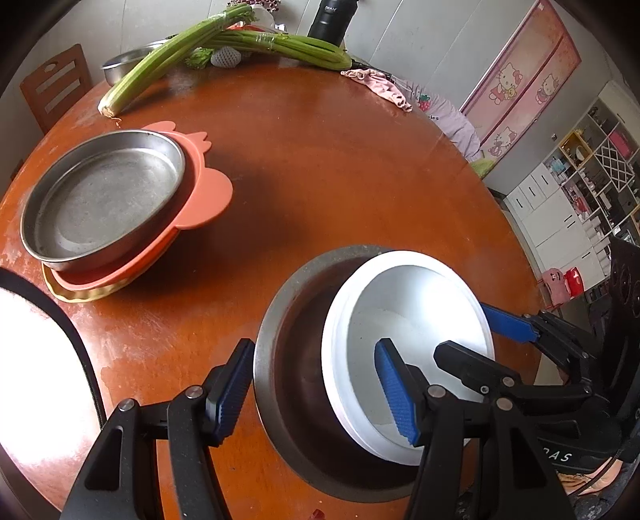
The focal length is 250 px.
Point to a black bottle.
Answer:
(332, 21)

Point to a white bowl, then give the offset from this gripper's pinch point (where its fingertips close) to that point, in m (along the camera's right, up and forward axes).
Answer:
[412, 321], offset (0.061, 0.008, 0.017)

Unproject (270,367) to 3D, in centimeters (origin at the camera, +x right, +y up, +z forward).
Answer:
(-2.1, -3.9, 10.4)

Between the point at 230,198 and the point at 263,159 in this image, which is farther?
the point at 263,159

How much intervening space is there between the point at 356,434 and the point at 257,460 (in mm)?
75

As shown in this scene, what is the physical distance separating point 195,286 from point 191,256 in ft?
0.076

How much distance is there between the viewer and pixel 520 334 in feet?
0.437

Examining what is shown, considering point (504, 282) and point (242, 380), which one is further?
point (504, 282)

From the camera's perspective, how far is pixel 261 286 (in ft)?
0.532

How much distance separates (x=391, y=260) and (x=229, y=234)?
118 millimetres

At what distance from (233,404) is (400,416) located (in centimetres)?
6.2

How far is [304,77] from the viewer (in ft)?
1.252

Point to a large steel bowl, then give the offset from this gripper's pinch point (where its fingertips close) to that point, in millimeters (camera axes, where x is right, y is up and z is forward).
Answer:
(296,352), offset (-10, -2, -12)

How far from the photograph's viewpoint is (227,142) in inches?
8.67

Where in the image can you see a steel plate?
(103, 196)

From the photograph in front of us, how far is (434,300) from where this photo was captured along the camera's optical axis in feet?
0.449

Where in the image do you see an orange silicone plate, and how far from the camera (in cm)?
[203,192], 12.0 cm

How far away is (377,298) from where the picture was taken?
0.454ft

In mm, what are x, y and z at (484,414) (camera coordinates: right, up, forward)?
(59, -48, 62)

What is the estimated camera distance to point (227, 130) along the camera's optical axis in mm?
230

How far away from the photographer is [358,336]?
0.447ft

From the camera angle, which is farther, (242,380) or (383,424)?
(383,424)

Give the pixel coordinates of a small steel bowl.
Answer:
[121,63]
